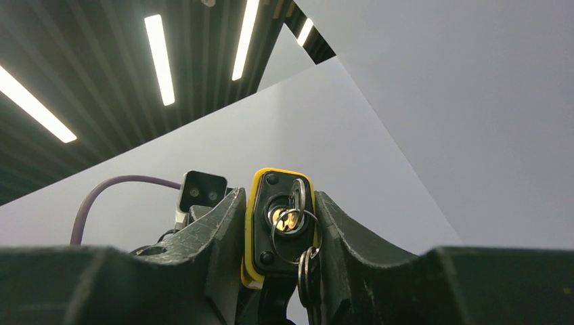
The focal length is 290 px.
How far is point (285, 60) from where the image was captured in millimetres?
1118

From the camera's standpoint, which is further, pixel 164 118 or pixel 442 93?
pixel 164 118

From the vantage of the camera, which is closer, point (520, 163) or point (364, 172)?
point (520, 163)

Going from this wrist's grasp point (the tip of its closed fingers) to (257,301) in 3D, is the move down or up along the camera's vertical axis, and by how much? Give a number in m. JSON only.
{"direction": "down", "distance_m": 0.060}

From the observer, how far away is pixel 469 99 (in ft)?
2.09

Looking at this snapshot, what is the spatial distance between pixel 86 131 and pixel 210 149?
1936 mm

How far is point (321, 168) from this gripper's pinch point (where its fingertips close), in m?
0.67

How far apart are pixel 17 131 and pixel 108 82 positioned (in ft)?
2.08

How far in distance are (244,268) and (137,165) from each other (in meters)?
0.65

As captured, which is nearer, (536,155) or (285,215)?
(285,215)

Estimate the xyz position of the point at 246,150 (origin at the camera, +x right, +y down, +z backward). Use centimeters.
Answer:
(-9.8, -2.9, -76.0)

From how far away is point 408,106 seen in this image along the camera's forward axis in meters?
0.79

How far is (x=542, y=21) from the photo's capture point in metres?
0.47

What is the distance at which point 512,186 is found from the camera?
65.0cm

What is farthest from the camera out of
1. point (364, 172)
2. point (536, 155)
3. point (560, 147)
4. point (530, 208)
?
point (364, 172)

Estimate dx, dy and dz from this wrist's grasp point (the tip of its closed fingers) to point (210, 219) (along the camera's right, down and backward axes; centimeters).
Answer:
(-2.3, 0.2, 4.6)

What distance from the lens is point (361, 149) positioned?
2.817 feet

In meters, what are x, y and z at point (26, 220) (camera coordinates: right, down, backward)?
(-0.524, 0.118, -0.589)

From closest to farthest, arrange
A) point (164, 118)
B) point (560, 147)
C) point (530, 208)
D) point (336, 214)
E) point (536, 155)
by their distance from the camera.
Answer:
point (336, 214) → point (560, 147) → point (536, 155) → point (530, 208) → point (164, 118)

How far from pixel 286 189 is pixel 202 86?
8.330 feet

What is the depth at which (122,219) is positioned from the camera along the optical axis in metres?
0.64

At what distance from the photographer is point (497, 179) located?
674 millimetres

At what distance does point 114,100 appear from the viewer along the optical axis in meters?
2.08

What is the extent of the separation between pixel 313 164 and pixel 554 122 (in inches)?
19.74

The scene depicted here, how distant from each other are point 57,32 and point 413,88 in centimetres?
179.4

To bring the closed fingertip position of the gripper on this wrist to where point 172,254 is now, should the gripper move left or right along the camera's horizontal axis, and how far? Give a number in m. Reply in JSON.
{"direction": "left", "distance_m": 0.024}

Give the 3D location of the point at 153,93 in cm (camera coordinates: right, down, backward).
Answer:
(-100.8, -52.3, -224.0)
